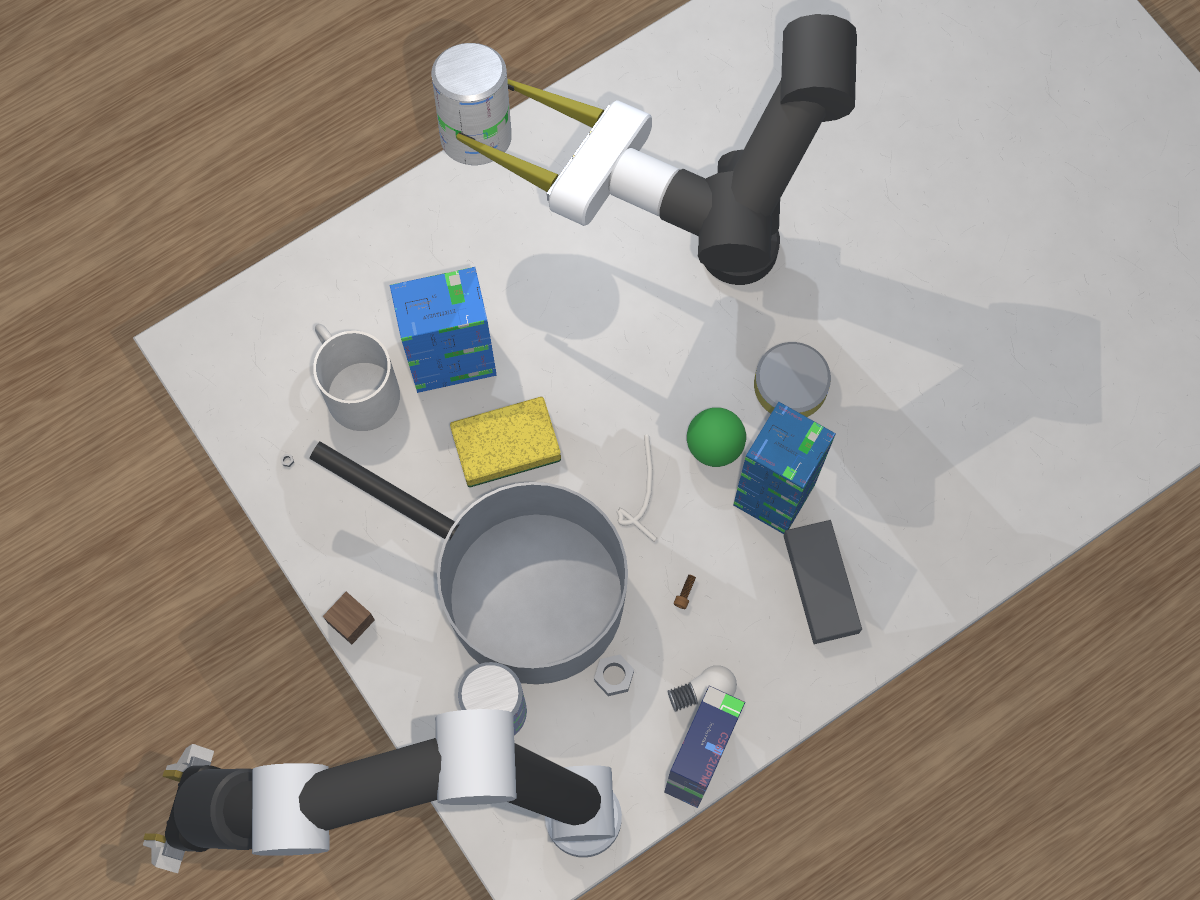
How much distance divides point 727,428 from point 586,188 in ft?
1.193

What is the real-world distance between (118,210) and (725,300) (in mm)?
1264

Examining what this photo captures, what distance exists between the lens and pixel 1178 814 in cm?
265.4

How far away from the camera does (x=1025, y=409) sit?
207.0 cm

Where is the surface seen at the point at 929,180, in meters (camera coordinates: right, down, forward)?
(0.392, -0.321, 2.154)

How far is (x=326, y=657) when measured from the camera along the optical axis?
8.938ft

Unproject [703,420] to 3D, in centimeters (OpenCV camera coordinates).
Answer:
(11.4, -3.3, 200.2)

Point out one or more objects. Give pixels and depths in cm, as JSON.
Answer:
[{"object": "bolt", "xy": [685, 593], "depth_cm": 199.5}]

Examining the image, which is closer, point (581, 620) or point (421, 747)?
point (421, 747)

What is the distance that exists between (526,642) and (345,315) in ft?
1.450

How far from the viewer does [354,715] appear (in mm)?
2699

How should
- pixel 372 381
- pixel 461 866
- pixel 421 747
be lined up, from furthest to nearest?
pixel 461 866
pixel 372 381
pixel 421 747

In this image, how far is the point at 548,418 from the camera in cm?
203.5

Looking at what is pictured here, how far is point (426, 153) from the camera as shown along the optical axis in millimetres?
2970

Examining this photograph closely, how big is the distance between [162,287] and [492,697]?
131.0 centimetres

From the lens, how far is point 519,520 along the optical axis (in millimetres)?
2028

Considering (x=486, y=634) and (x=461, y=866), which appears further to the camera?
(x=461, y=866)

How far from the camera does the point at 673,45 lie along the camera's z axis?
7.243 feet
